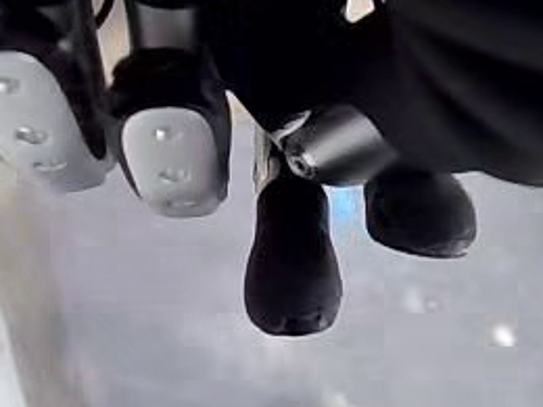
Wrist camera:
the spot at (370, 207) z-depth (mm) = 98
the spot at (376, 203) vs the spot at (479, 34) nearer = spot at (479, 34)
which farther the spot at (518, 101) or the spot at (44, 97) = spot at (44, 97)
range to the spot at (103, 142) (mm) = 116
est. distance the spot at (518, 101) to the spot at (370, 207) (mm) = 40
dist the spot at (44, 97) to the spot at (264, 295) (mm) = 49
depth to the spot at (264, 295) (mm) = 110
